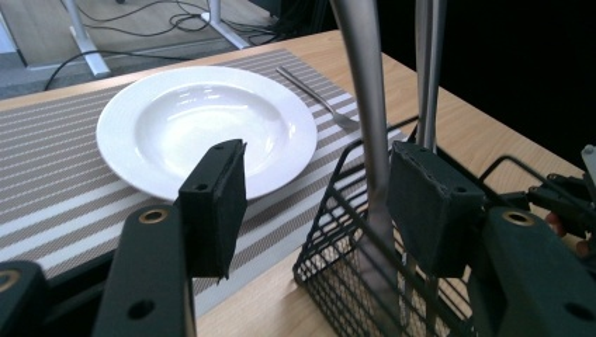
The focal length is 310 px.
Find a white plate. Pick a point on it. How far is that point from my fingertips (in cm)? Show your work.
Where the fingertips would meet: pixel (325, 174), depth: about 11.2 cm
White plate: pixel (196, 107), depth: about 35.4 cm
Ahead = object depth - fingertip depth = 35.4 - 11.2 = 24.2 cm
Right of the fingertips: about -12.8 cm
Down from the fingertips: about -7.3 cm
Total distance = sqrt(ahead^2 + right^2 + down^2) = sqrt(24.2^2 + (-12.8)^2 + (-7.3)^2) = 28.3 cm
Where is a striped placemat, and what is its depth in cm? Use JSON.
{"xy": [66, 201], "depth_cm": 25.9}
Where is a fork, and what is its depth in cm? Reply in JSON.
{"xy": [346, 122], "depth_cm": 40.0}
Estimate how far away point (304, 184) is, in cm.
31.6
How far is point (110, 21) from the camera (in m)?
1.81
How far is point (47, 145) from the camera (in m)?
0.30
